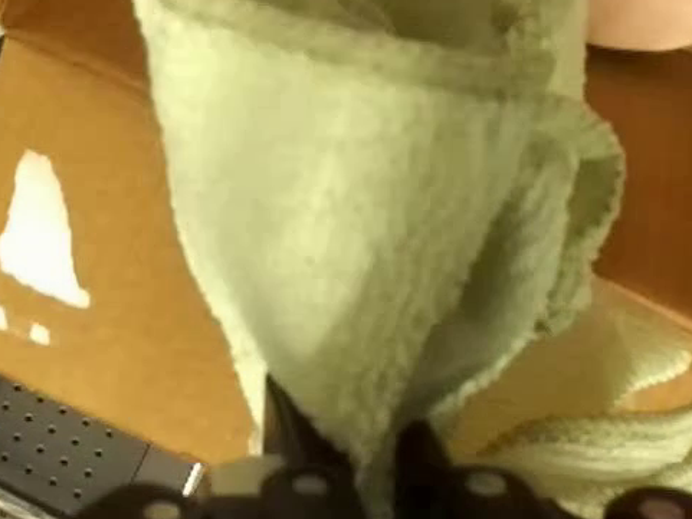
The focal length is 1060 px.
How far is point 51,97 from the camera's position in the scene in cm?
34.9

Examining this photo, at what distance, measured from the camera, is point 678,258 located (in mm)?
377

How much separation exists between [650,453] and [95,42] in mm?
254

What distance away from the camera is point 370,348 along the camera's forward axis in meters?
0.14

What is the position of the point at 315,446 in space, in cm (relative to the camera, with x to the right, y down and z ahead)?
(-0.4, 2.5, 14.2)

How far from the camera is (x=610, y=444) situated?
168 mm

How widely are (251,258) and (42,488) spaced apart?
0.86m

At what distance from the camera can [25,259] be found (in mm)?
337

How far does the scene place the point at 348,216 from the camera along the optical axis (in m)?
0.14

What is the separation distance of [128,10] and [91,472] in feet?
2.24

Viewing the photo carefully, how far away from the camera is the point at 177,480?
98.9 centimetres

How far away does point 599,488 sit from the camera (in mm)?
168

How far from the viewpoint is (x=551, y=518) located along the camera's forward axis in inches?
5.01

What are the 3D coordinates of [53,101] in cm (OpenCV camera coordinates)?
(-9.9, -5.4, 34.9)

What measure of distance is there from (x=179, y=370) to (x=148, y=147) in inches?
2.97

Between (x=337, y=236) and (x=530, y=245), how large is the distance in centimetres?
2.5

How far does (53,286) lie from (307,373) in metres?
0.21

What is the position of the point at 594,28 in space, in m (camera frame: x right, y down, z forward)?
(0.094, -0.090, 0.441)
